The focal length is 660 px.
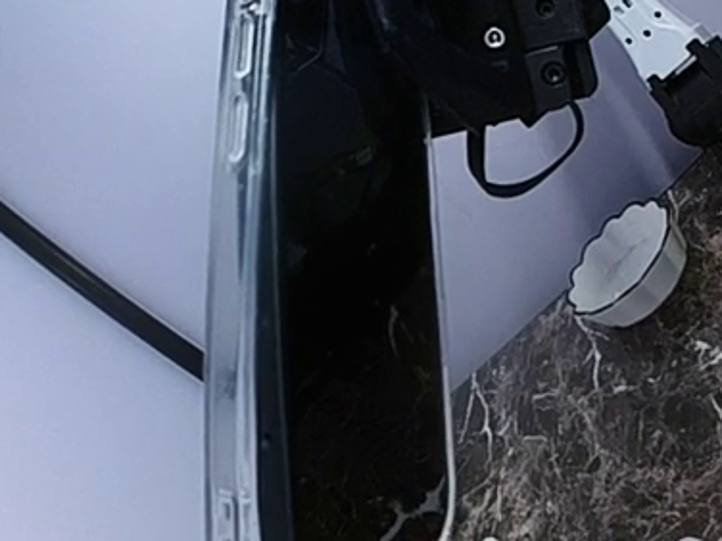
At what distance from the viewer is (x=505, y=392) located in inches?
29.12

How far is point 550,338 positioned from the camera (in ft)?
2.385

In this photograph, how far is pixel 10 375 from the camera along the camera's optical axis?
2.629 feet

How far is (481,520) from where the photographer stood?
2.022 ft

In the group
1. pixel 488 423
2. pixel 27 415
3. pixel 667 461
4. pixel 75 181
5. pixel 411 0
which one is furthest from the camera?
pixel 75 181

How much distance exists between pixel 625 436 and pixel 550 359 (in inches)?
7.60

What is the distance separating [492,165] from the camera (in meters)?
0.778

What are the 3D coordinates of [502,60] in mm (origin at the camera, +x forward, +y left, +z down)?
(191, -43, -64)

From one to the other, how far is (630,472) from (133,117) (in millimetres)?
739

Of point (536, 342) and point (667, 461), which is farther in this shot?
point (536, 342)

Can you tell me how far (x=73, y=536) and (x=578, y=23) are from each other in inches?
30.52

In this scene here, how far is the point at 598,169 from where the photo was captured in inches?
29.72

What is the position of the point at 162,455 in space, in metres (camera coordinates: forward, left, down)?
(0.873, 0.280, 0.258)

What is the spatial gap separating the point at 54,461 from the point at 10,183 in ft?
1.458

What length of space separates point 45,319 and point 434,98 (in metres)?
0.887

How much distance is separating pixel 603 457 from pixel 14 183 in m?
0.906

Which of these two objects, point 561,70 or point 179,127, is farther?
point 179,127

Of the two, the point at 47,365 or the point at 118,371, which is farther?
the point at 118,371

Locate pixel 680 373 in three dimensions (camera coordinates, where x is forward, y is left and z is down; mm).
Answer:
(492, -260, 86)

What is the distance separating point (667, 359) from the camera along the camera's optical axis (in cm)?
51.9

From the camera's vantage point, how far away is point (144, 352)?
3.231ft

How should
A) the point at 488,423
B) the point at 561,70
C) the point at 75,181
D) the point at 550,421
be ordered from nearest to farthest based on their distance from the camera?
1. the point at 561,70
2. the point at 550,421
3. the point at 488,423
4. the point at 75,181

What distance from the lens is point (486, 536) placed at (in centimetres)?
59.1
